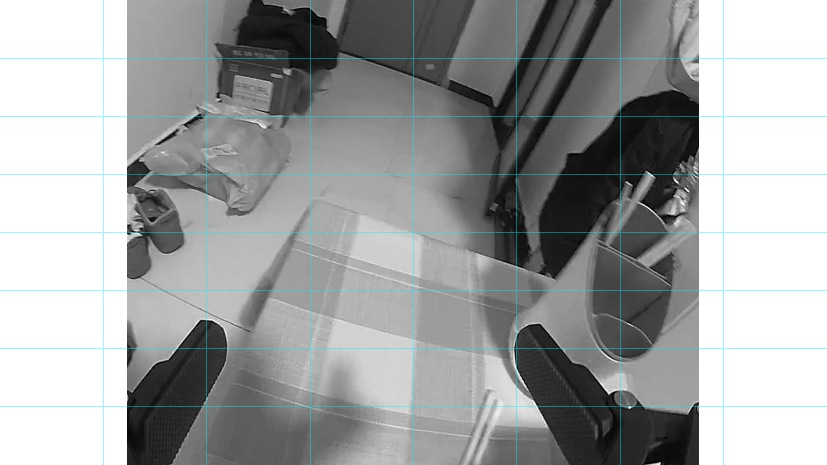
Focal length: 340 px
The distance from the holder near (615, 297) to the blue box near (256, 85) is 1.254 meters.
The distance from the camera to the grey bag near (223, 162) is 0.779 meters.
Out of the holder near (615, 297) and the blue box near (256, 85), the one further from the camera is the blue box.
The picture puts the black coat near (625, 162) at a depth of 0.524 meters.
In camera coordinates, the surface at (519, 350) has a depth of 0.109 meters.
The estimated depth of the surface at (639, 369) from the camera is 0.551 meters.
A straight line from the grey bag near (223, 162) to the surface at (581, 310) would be 0.853 meters long.
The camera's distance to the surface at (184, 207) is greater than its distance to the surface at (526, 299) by 0.403 meters.
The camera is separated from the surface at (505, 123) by 2.000 meters.
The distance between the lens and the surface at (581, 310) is 0.237 meters.
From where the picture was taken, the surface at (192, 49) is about 0.810 meters away.
